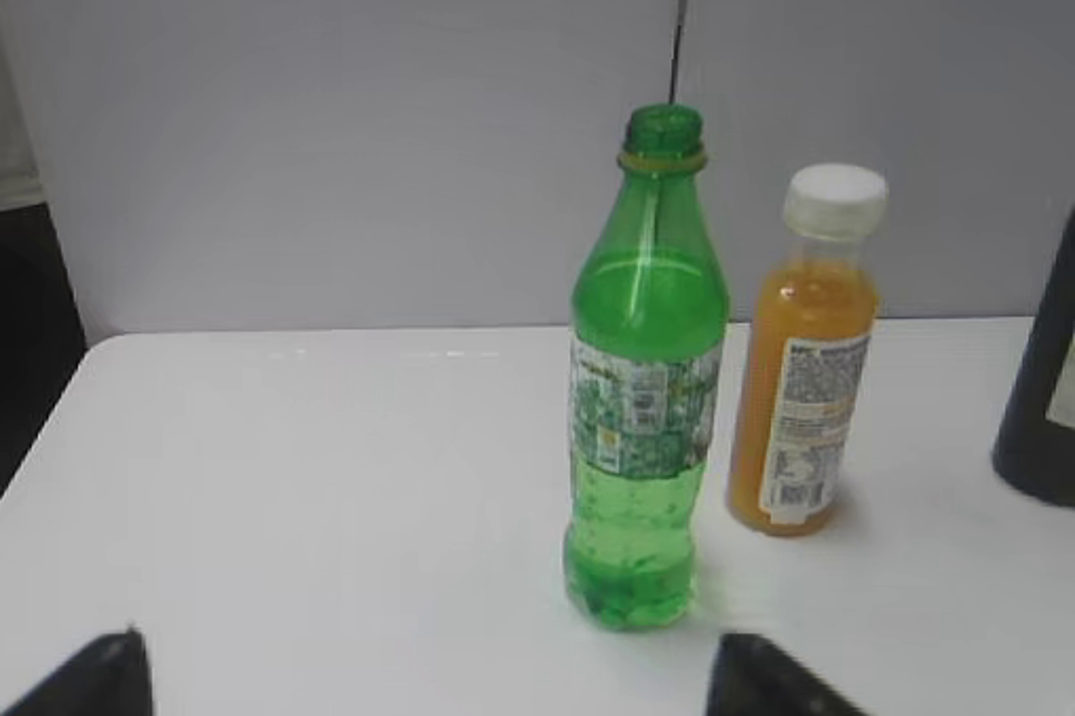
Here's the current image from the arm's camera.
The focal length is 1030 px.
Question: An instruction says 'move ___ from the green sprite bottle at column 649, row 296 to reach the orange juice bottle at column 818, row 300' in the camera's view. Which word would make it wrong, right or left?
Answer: Left.

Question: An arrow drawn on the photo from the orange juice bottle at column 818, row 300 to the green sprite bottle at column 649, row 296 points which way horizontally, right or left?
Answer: Left.

